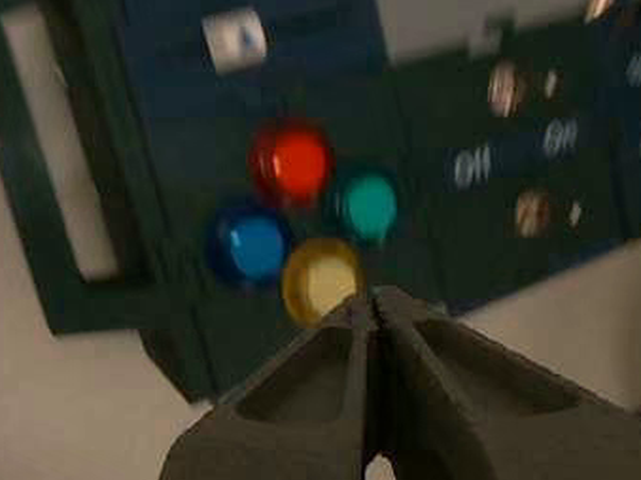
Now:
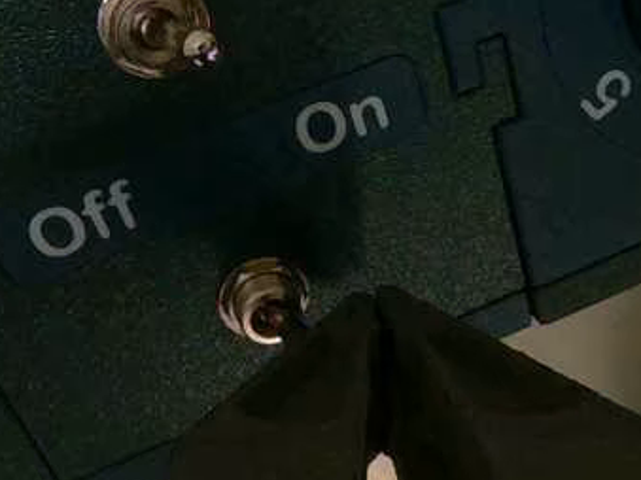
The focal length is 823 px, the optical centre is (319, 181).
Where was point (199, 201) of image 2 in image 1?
[511, 164]
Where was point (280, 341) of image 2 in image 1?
[540, 229]
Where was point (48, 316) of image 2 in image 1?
[455, 209]
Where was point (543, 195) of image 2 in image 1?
[628, 180]
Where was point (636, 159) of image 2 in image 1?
out of view
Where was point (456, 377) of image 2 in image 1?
on the gripper
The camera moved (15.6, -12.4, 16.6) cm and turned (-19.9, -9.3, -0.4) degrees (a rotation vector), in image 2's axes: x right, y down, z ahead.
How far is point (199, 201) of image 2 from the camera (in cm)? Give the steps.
In image 1: (511, 164)
Lens distortion: small
With the camera's turn undone = (511, 164) rotated by (19.9, 9.3, 0.4) degrees = (682, -145)
Parallax in x = 682 − 199 = 483 px
Pixels from centre = 682 − 319 = 363 px
Depth = (focal length × move right − pixels from centre × move ahead) / parallax = (823 × 15.6 − 363 × 16.6) / 483 = (12838.8 − 6025.8) / 483 = 6813 / 483 = 14.1 cm
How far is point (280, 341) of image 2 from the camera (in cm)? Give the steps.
In image 1: (540, 229)
Lens distortion: small
With the camera's turn undone = (540, 229) rotated by (19.9, 9.3, 0.4) degrees = (706, -68)
Parallax in x = 706 − 280 = 426 px
Pixels from centre = 706 − 319 = 387 px
Depth = (focal length × move right − pixels from centre × move ahead) / parallax = (823 × 15.6 − 387 × 16.6) / 426 = (12838.8 − 6424.2) / 426 = 6414.6 / 426 = 15.1 cm
